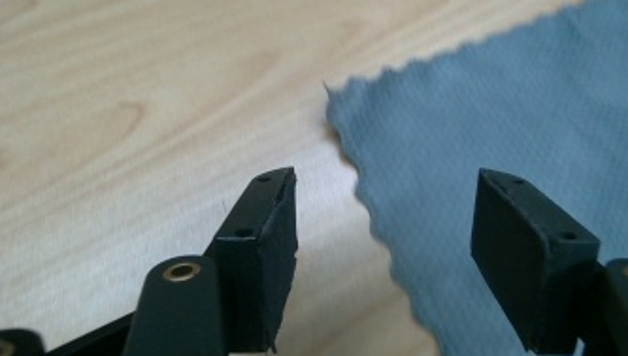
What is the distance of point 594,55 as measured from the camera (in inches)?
6.23

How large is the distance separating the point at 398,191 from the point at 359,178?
0.013 metres

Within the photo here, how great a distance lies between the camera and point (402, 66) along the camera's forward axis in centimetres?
15.2

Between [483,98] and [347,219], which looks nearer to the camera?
[347,219]

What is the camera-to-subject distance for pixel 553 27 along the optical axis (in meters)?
0.164

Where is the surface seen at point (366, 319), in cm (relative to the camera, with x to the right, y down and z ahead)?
(1.5, 3.9, 11.3)

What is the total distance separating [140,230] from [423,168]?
0.090 m

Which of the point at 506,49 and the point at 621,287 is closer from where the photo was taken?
the point at 621,287

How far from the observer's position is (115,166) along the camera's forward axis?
0.131 meters

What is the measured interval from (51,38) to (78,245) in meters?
0.081

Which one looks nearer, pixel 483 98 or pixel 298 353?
pixel 298 353

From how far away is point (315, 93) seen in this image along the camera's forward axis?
0.145m

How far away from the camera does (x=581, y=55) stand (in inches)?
6.22

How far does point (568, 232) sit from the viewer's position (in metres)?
0.066

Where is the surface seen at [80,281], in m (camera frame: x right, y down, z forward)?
(-0.063, 0.028, 0.115)

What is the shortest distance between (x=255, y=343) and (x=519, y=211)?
5.4 cm

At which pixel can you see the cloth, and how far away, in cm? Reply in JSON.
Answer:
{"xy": [585, 121], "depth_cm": 14.4}

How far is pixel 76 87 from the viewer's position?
143 millimetres
